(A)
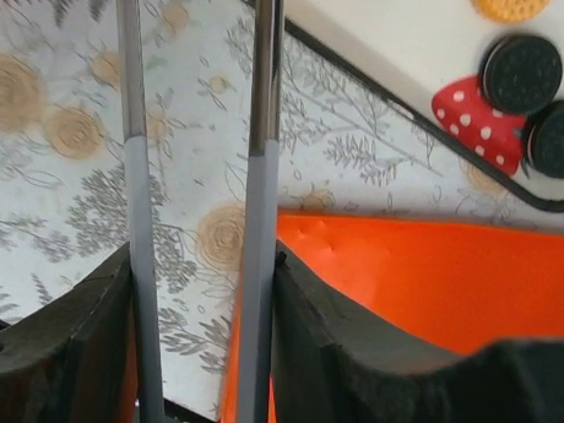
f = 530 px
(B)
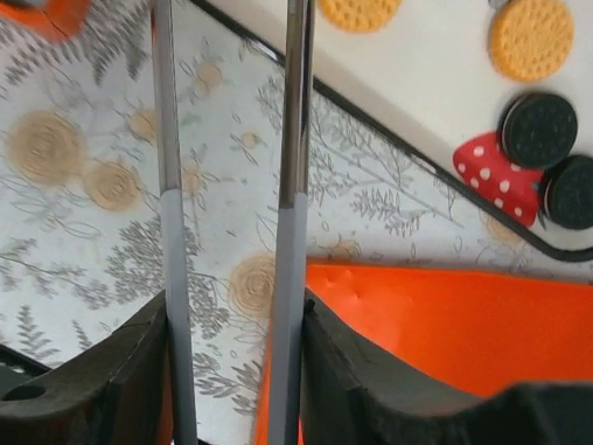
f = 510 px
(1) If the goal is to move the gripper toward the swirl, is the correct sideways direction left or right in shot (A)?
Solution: left
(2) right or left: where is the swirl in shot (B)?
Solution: left
